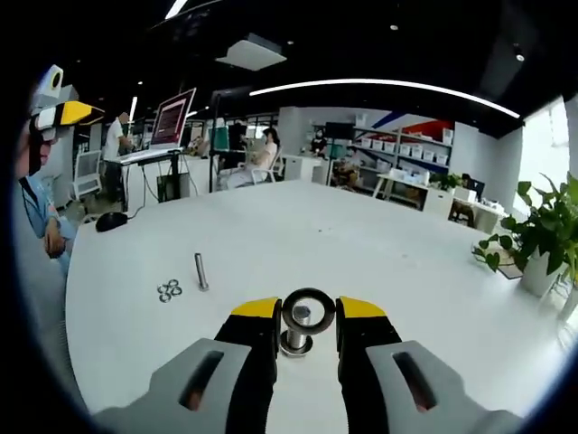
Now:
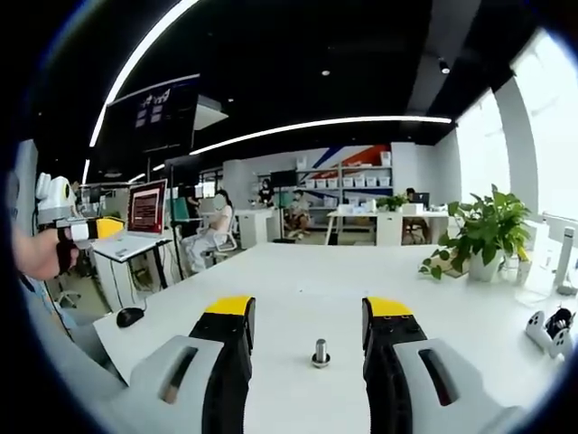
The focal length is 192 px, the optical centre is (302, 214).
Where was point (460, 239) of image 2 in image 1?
[527, 227]
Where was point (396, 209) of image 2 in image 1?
[448, 189]
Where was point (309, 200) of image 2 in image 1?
[362, 159]
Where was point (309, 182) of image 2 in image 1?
[365, 141]
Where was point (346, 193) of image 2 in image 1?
[401, 160]
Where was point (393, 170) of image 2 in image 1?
[452, 150]
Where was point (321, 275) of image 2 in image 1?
[354, 222]
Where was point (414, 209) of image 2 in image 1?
[466, 195]
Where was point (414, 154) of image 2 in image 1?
[476, 140]
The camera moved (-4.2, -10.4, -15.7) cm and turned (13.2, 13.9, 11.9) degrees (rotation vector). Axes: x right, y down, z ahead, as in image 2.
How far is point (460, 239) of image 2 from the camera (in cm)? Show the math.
Same point in image 1: (527, 227)
Lens distortion: too large to triangulate
Estimated depth: about 50.8 cm
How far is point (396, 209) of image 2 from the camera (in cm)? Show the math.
Same point in image 1: (448, 189)
Lens distortion: too large to triangulate
Estimated depth: about 344.4 cm
